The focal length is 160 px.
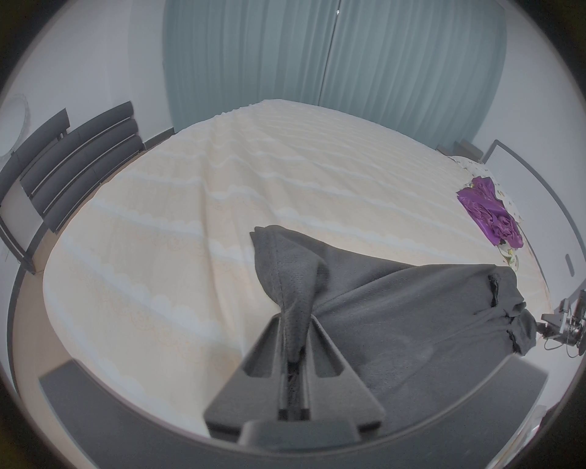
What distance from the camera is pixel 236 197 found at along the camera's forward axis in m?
0.187

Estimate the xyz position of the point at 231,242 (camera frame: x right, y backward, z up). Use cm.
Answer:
(-5.9, -14.9, -0.8)

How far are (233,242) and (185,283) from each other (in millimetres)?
58

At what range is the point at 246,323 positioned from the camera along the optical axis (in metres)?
0.105

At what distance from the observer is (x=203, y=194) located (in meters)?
0.181

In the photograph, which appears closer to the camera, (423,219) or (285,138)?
(423,219)

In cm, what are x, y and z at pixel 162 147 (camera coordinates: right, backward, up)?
(-28.5, -26.0, 19.2)

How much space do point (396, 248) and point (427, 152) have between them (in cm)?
100.9

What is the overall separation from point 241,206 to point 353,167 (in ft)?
0.808

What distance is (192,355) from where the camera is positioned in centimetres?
8.4

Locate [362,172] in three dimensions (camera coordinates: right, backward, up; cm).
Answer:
(14.5, -29.5, 12.7)

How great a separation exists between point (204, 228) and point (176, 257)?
41 mm

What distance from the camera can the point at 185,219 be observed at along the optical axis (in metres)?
0.156

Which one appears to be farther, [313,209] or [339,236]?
[313,209]

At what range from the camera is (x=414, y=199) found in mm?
271

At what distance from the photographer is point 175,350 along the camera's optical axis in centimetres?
8.3

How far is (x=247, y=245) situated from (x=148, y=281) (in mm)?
101

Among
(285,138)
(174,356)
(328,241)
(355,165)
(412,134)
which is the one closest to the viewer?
(174,356)

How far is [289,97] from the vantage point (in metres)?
1.121

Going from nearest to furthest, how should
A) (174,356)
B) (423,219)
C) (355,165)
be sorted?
(174,356), (423,219), (355,165)

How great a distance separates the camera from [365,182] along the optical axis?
0.270 metres

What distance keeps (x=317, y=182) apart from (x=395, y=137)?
2.880 feet
